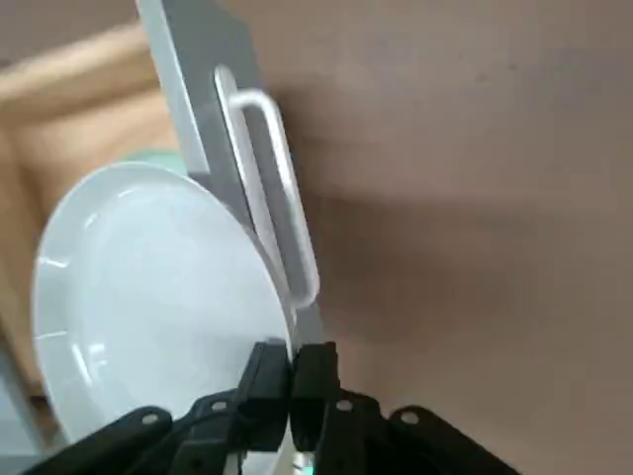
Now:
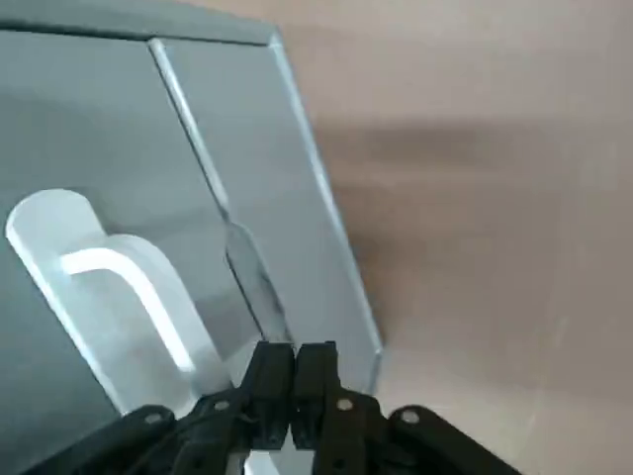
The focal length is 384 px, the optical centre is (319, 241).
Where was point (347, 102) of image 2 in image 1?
hidden
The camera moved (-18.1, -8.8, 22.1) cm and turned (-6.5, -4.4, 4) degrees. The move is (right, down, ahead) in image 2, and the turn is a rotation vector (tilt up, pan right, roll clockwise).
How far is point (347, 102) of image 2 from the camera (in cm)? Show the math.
In image 1: hidden, so can't triangulate
Depth: about 33.1 cm
